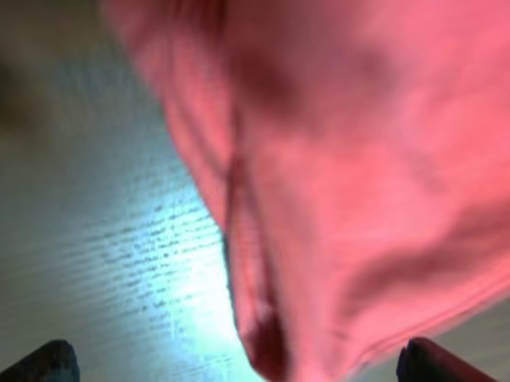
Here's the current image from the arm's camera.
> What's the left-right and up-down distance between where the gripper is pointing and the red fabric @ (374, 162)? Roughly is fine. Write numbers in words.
Two inches to the right, one inch up
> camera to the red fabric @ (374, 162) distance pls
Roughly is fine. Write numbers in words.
Six inches
